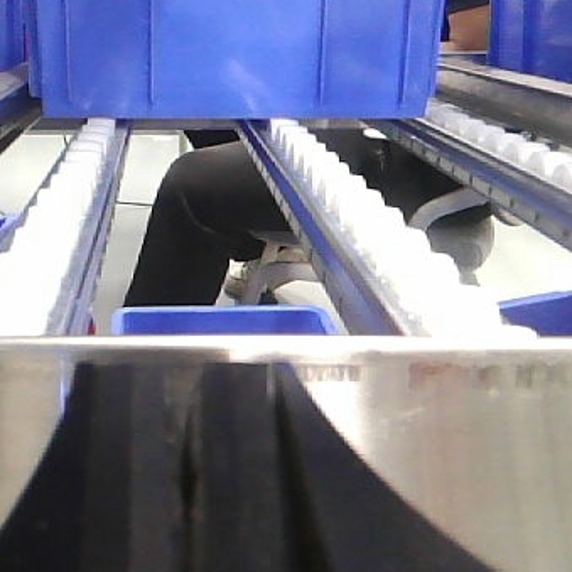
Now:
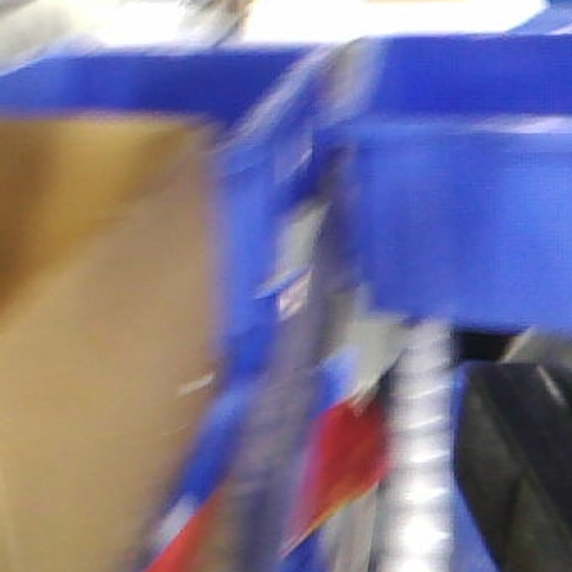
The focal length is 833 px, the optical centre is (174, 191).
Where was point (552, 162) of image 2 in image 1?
out of view
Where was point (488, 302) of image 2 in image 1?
[152, 89]
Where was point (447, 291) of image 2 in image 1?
[114, 79]
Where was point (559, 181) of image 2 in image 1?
out of view
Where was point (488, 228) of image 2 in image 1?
[147, 7]
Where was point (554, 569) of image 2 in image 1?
on the gripper
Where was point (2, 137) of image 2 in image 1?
out of view
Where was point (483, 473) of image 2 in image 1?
on the gripper
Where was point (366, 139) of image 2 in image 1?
out of view
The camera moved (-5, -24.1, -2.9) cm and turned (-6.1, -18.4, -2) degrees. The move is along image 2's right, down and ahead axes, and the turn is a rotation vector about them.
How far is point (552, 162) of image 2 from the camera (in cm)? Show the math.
Match in image 1: out of view, so can't triangulate
Depth by eye ≈ 61.1 cm
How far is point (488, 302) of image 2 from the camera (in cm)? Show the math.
Match in image 1: (152, 89)
Lens distortion: small
Corrected for the turn = (152, 89) rotated by (6.1, 18.4, 2) degrees = (435, -6)
Shift in y = -6 - 302 = -308 px
Pixels from centre = -6 - 191 = -197 px
Depth = (focal length * move down - pixels from centre * move ahead) / shift = (833 * (-24.1) - (-197) * (-2.9)) / (-308) = (-20075.3 - 571.3) / (-308) = -20646.6 / (-308) = 67.0 cm
